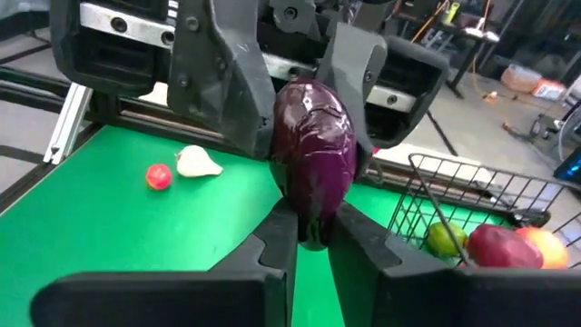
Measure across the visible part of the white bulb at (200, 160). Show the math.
Real size ≈ 4.0 cm
Edges: (200, 147), (200, 175)
Size in the image = 175 - 147 = 28 px
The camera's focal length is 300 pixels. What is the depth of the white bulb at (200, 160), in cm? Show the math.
Depth = focal length * real size / size in the image = 300 * 4.0 / 28 = 42.9 cm
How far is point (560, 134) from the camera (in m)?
2.974
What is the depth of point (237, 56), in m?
0.094
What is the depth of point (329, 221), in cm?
9.2
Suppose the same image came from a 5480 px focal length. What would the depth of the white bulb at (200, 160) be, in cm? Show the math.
Depth = focal length * real size / size in the image = 5480 * 4.0 / 28 = 782.9 cm
